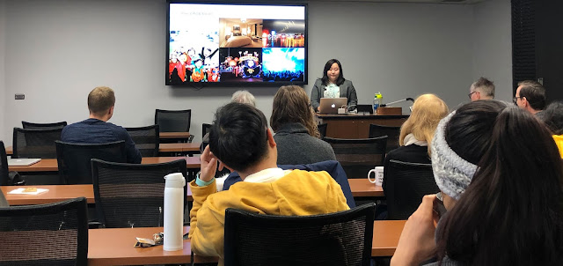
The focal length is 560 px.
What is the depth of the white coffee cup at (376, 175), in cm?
324.6
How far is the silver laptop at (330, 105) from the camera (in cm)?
688.7
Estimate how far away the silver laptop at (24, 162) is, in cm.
405.5
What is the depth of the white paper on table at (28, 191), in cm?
303.5
